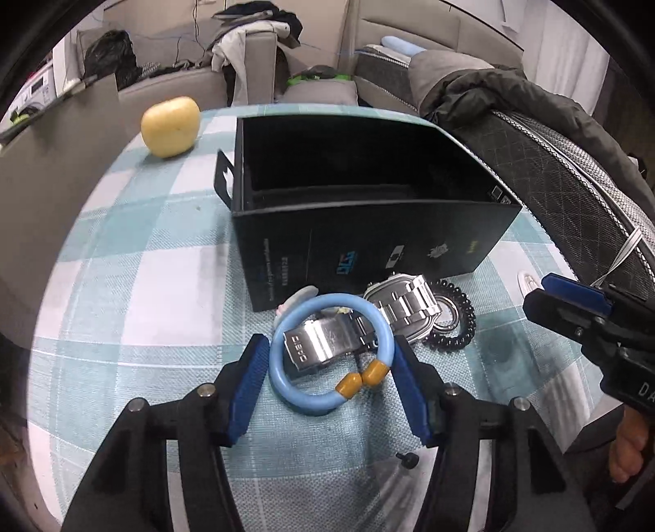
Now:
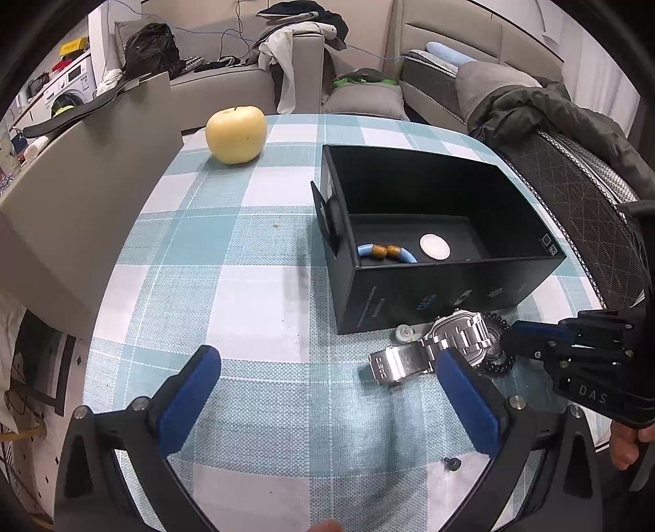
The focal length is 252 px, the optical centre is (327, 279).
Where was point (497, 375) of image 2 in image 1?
[450, 350]
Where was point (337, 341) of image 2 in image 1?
[253, 319]
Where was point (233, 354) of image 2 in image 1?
[148, 340]
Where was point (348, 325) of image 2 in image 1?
[260, 298]
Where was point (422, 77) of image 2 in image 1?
[376, 70]
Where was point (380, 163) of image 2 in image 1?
[300, 130]
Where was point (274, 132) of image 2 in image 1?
[213, 124]
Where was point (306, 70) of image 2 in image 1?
[259, 69]
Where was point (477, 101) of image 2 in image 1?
[429, 87]
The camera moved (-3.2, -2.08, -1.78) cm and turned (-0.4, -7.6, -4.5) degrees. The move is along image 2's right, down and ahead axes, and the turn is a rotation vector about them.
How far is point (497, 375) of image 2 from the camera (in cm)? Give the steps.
Match in image 1: (450, 350)
Lens distortion: too large to triangulate
Depth ≈ 14.8 cm
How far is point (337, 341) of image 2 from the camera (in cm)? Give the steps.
Match in image 1: (253, 319)
Lens distortion: small
Without the rotation = (253, 319) rotated by (0.4, 7.6, 4.5) degrees = (285, 312)
Shift in x = 285 - 337 = -52 px
Pixels from centre = 285 - 327 = -42 px
Depth = (focal length · move right - pixels from centre · move ahead) / shift = (252 · (-3.2) - (-42) · (-1.78)) / (-52) = (-806.4 - 74.76) / (-52) = -881.16 / (-52) = 16.9 cm
